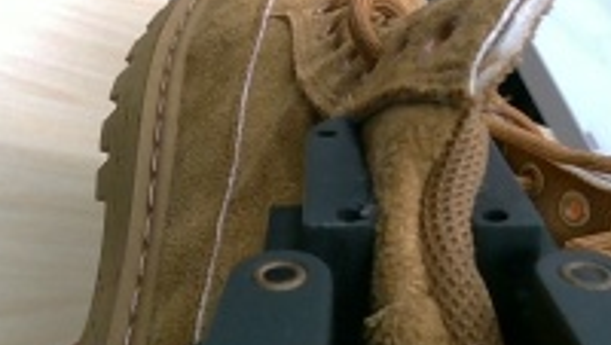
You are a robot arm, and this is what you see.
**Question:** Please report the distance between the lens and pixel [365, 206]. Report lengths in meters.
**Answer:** 0.085 meters

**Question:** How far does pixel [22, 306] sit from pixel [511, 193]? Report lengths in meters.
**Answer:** 0.248 meters

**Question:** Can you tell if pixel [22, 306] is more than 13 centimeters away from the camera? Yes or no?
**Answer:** yes

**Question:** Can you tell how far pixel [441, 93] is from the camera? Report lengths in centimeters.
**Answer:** 9.4 centimeters

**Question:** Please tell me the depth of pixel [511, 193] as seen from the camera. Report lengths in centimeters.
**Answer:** 8.6 centimeters

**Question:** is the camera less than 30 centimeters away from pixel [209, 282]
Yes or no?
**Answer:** yes

